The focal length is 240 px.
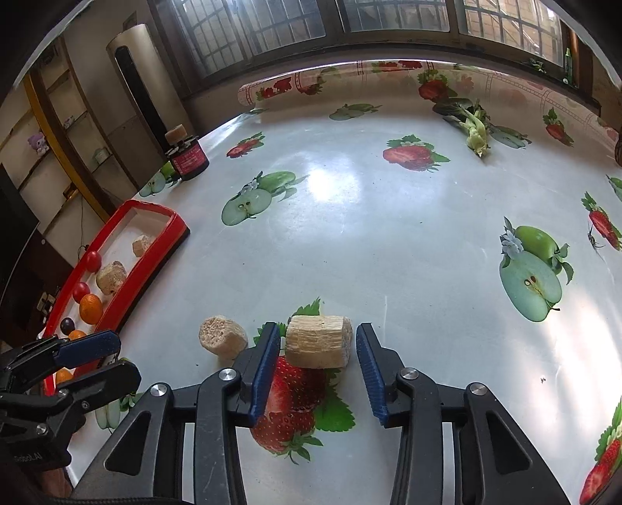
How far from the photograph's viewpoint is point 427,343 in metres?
0.119

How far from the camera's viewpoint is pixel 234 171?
30.0cm

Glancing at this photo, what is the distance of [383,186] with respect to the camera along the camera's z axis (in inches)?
8.11

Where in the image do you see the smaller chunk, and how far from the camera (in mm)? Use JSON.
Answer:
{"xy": [223, 341], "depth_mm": 121}

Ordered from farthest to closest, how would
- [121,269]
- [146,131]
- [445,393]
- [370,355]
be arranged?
[146,131] → [121,269] → [370,355] → [445,393]

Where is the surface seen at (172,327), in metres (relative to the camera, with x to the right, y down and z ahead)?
(-0.119, 0.049, 0.166)

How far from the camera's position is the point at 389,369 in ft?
0.269

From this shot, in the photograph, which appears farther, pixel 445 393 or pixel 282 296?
pixel 282 296

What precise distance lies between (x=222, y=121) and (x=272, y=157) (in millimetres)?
1754

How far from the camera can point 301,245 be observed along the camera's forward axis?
0.604ft

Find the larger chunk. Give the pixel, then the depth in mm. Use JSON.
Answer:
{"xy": [317, 347], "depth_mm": 111}

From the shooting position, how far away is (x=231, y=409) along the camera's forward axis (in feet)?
0.211

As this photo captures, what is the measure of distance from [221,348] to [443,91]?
512 mm

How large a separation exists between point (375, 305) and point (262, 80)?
20.13 inches

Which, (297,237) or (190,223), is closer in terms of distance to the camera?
(297,237)

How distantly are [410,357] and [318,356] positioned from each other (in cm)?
5.1

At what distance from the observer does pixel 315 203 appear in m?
0.211

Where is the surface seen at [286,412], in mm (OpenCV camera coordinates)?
(-17, 80, 114)

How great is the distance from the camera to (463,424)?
0.188ft
